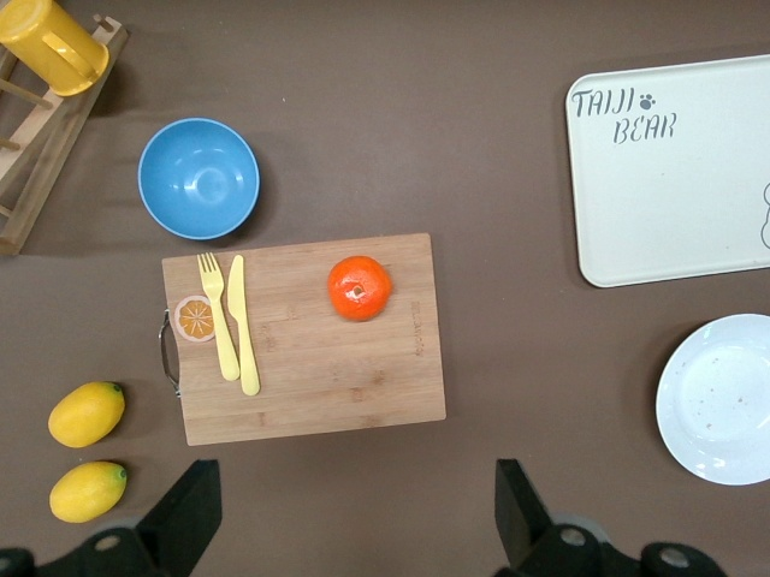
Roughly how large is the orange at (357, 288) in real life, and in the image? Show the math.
Real size ≈ 7.0 cm
Opposite edges: (329, 297), (389, 278)
Size in pixels = √((389 − 329)² + (297 − 278)²) = 63 px
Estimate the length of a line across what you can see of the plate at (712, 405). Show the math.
Real size ≈ 21.4 cm
Opposite edges: (712, 321), (712, 481)
Size in pixels = 481 − 321 = 160 px
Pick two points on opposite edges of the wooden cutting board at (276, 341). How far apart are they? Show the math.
Real size ≈ 32.2 cm
Opposite edges: (178, 351), (438, 326)
Size in pixels = √((438 − 178)² + (351 − 326)²) = 261 px
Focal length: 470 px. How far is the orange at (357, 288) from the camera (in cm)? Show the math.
Distance from the camera = focal length × real size / size in pixels = 470 × 7.0 / 63 = 52.2 cm
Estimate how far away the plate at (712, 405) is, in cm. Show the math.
Distance from the camera = focal length × real size / size in pixels = 470 × 21.4 / 160 = 62.9 cm
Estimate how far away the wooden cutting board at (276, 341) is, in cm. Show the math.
Distance from the camera = focal length × real size / size in pixels = 470 × 32.2 / 261 = 58.0 cm
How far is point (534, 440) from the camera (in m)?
0.610
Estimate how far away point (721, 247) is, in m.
0.598
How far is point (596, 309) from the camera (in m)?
0.600
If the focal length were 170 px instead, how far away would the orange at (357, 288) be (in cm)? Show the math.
Distance from the camera = focal length × real size / size in pixels = 170 × 7.0 / 63 = 18.9 cm
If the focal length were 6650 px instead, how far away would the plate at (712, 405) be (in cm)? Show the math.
Distance from the camera = focal length × real size / size in pixels = 6650 × 21.4 / 160 = 889.4 cm
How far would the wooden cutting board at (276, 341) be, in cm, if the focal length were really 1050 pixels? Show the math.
Distance from the camera = focal length × real size / size in pixels = 1050 × 32.2 / 261 = 129.5 cm
